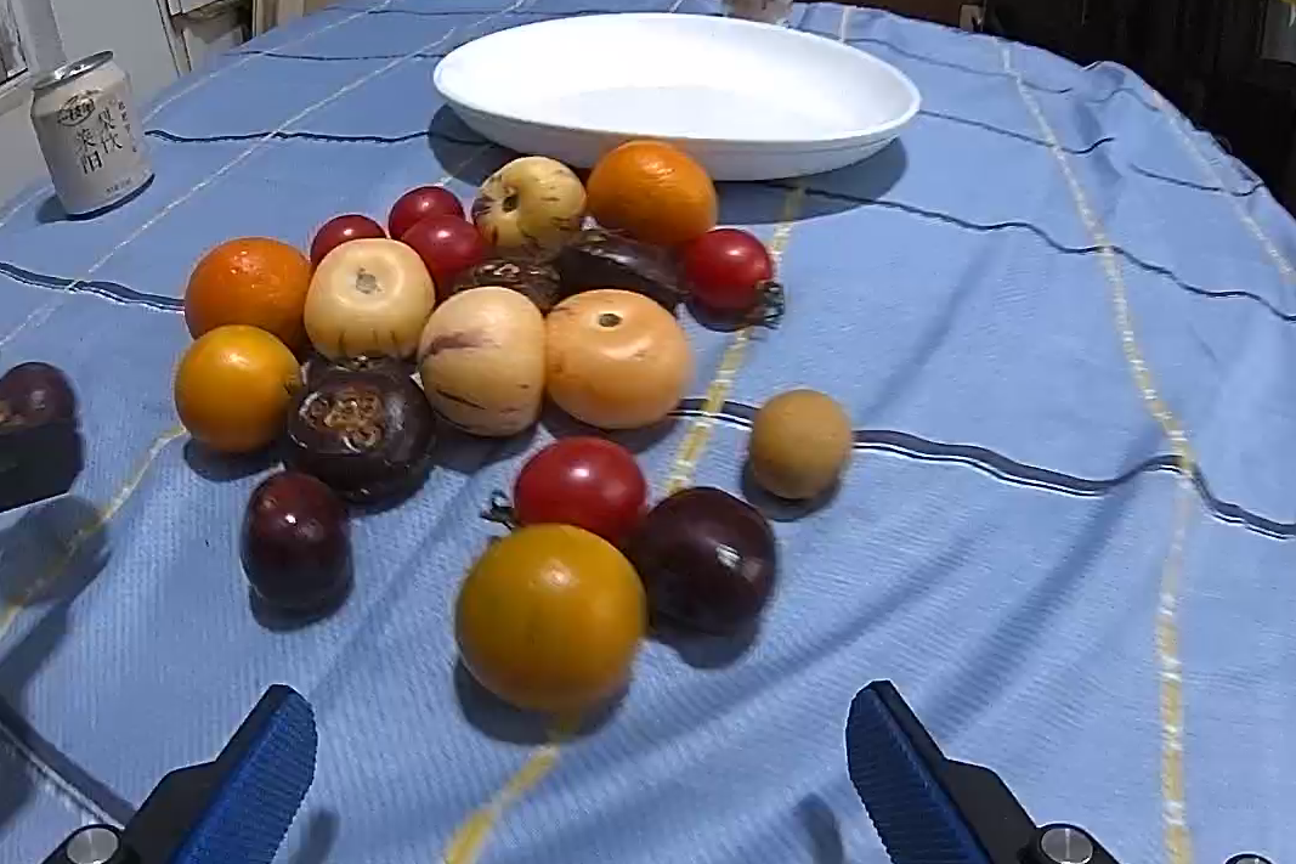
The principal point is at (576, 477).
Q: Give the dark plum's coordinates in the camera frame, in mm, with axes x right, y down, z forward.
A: (25, 13, 152)
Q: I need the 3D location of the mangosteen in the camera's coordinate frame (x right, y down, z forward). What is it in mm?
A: (-141, -26, 152)
